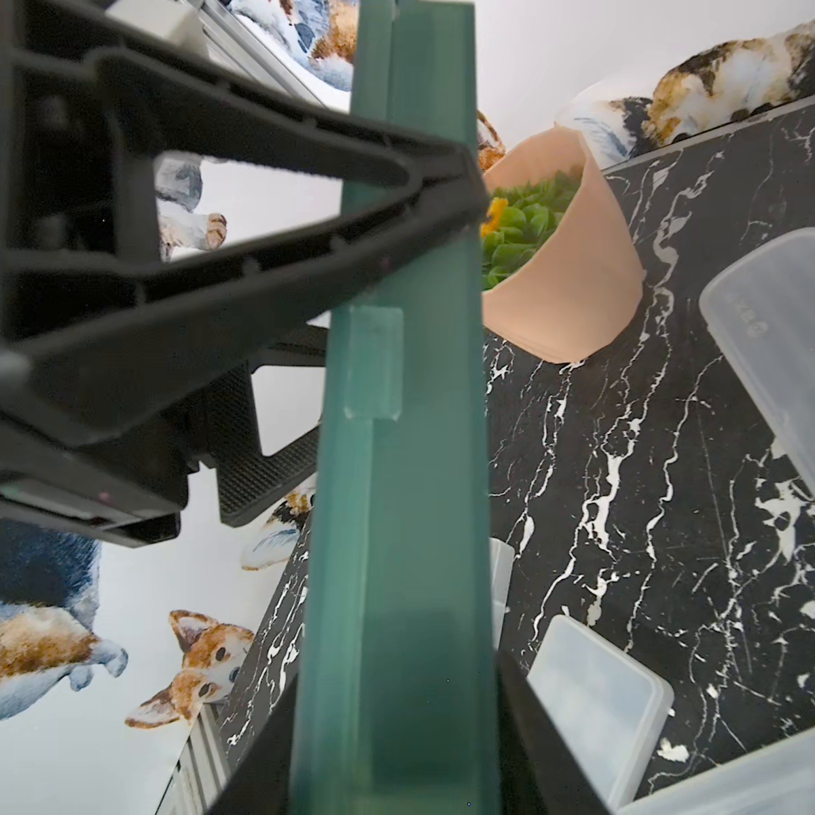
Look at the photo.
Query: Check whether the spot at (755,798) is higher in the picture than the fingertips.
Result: No.
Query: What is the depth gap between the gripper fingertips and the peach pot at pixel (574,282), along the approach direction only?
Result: The along-axis distance from the fingertips to the peach pot at pixel (574,282) works out to 241 mm.
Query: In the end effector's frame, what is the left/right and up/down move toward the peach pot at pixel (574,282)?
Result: In the wrist camera view, aligning the jaws with the peach pot at pixel (574,282) takes a move of 107 mm to the right and 25 mm up.
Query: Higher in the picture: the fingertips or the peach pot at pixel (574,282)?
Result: In the picture, the peach pot at pixel (574,282) appears higher than the fingertips.
